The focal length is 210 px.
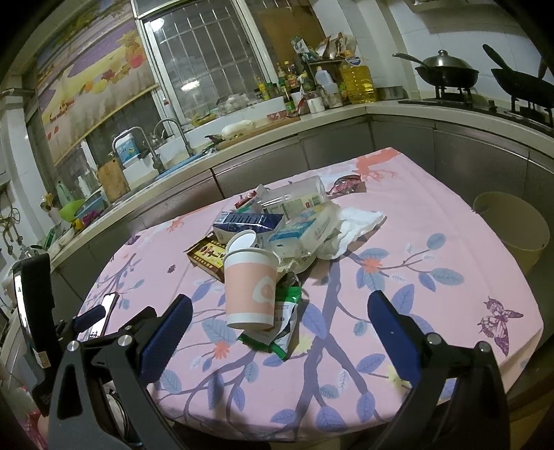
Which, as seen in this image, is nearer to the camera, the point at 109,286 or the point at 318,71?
the point at 109,286

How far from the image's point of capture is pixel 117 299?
411mm

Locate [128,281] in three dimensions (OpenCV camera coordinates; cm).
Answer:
(-40.3, 12.1, 45.7)

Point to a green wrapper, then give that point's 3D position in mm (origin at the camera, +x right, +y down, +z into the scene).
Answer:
(282,332), at (4, 104, 215)

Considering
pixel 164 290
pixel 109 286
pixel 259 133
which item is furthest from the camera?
pixel 259 133

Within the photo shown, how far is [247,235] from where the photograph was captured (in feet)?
1.036

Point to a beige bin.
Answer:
[512,228]

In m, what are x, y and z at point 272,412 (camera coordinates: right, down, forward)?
(-0.007, 0.181, 0.164)

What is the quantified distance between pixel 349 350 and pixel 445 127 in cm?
71.8

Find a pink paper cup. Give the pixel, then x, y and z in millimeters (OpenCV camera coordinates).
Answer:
[250, 287], at (-30, 53, 215)

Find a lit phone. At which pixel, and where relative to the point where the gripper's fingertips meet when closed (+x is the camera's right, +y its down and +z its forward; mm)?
[108,303], offset (-431, 134, 262)

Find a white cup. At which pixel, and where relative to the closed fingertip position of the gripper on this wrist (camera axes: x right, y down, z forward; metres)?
(242,241), offset (-0.054, -0.030, 0.182)

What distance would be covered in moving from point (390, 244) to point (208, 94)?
4.599 ft

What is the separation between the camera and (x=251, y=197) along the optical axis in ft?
1.367

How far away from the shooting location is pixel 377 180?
1.385 feet

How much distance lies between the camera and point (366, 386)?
0.510 feet

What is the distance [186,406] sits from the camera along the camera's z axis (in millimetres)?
186

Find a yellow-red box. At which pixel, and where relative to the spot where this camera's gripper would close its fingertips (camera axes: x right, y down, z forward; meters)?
(208,258), offset (-0.126, 0.002, 0.233)

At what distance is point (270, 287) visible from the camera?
0.228 metres

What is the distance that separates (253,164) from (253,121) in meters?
0.535

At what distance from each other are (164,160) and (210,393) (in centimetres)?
127.2

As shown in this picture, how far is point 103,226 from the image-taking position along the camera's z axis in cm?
71.3
